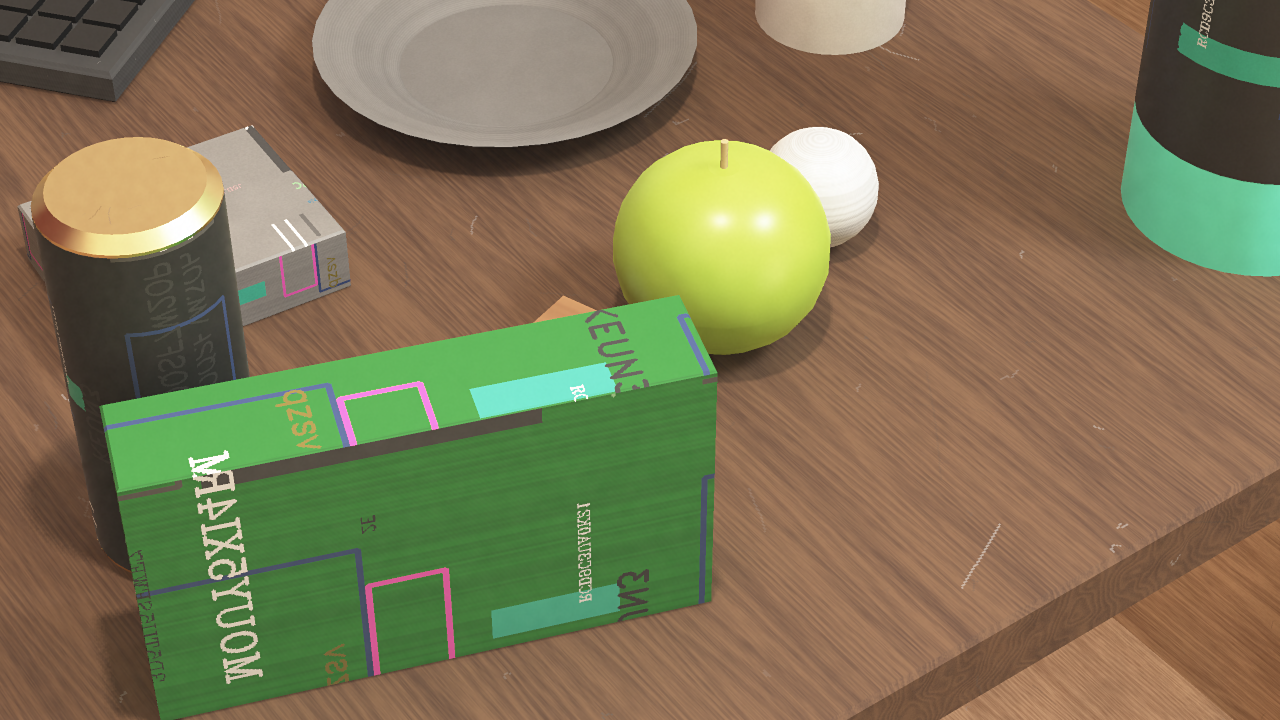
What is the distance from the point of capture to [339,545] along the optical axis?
0.69 metres

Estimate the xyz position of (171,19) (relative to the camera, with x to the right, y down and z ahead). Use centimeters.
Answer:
(-18.6, -13.5, 98.0)

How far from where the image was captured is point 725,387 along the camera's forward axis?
2.702 feet

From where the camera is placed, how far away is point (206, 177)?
0.69 meters

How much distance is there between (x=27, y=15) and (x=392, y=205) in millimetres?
183

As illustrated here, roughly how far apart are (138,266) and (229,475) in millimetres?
63

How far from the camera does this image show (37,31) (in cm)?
95.4

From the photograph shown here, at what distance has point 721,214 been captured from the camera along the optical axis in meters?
0.79

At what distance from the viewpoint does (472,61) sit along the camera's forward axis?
961 mm

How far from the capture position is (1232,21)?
80.8 centimetres

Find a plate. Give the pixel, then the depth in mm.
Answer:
[503,64], 960 mm

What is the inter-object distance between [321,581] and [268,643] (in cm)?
2.7

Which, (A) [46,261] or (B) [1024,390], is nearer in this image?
(A) [46,261]

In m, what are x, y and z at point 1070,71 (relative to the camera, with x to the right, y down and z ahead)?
(0.168, -0.112, 0.963)

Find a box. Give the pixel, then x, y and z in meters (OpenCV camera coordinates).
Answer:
(417, 503), at (-0.062, 0.040, 0.687)

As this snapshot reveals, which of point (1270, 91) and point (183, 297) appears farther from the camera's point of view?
point (1270, 91)

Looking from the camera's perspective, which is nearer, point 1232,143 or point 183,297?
point 183,297

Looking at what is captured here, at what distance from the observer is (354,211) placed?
0.90 m

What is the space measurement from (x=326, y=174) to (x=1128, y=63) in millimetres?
315
